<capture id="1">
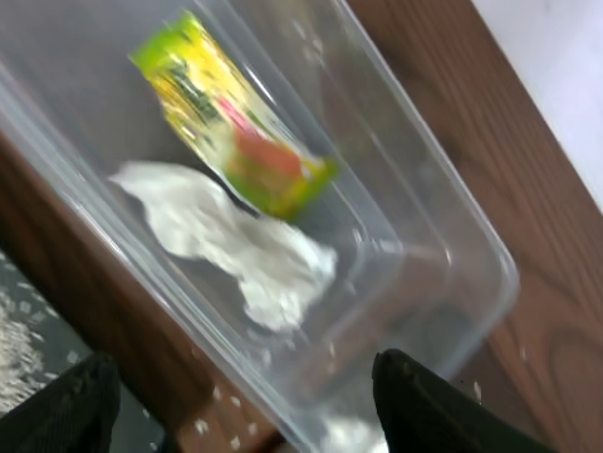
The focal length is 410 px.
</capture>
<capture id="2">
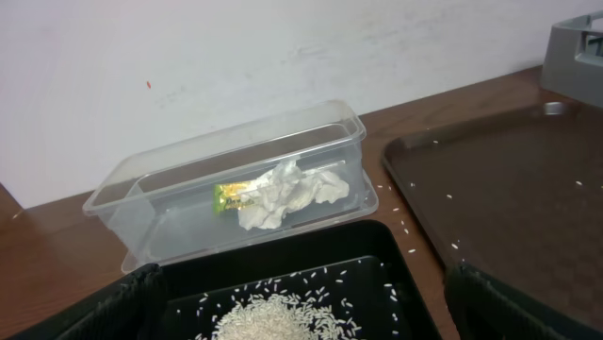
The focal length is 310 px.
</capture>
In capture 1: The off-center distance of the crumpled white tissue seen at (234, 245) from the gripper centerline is 0.5 cm left.
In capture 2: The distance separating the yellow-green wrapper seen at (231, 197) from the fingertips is 26.8 cm.
